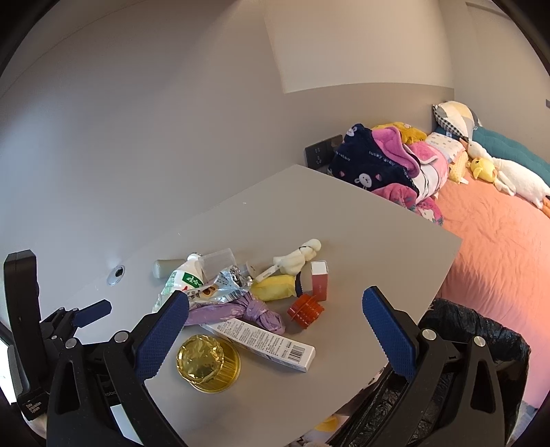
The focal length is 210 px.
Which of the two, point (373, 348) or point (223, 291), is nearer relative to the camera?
point (373, 348)

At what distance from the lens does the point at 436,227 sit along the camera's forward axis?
1.015ft

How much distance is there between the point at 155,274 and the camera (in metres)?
0.332

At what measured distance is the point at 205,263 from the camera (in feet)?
1.046

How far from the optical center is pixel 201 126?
41.1cm

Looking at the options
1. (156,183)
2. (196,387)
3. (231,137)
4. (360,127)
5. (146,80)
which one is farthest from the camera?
(360,127)

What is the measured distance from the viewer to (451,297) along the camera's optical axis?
0.562 meters

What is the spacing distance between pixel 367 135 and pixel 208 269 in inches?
21.34

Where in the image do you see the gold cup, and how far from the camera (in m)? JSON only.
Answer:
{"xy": [207, 361], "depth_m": 0.199}

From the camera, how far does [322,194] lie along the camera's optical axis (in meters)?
0.458

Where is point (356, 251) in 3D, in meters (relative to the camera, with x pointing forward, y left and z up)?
(0.320, -0.129, -0.031)

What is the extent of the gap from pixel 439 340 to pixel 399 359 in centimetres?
1.8

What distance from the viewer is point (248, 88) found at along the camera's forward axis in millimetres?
423

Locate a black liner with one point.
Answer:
(471, 323)

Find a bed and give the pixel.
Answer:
(498, 247)

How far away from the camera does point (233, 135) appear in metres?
0.464

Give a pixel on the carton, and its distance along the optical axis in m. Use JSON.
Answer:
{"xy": [264, 340], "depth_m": 0.218}

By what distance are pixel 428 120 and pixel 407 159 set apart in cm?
113.0

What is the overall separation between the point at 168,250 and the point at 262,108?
41.0cm

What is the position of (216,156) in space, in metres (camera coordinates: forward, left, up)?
(0.465, 0.141, 0.176)

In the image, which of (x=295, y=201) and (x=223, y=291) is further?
(x=295, y=201)
